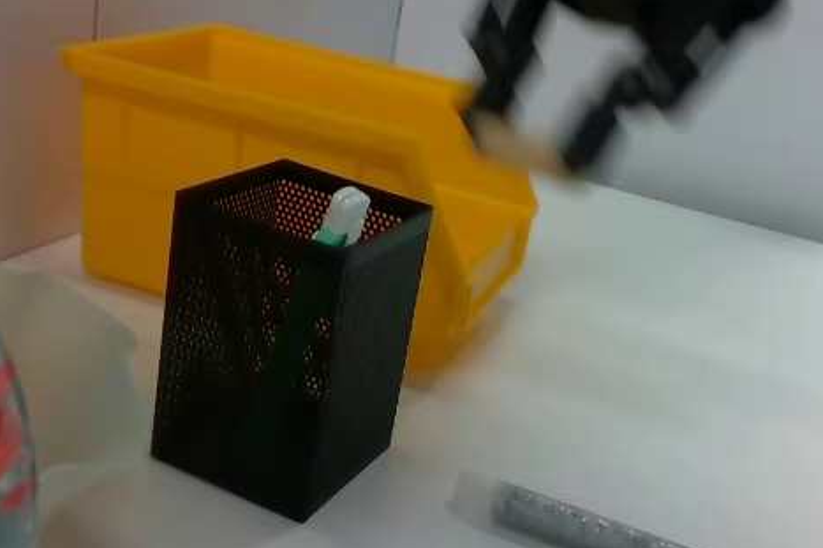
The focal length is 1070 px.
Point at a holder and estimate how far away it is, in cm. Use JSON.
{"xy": [289, 337], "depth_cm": 37.6}
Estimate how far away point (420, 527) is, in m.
0.41
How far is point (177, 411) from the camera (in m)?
0.41
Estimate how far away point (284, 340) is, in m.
0.38
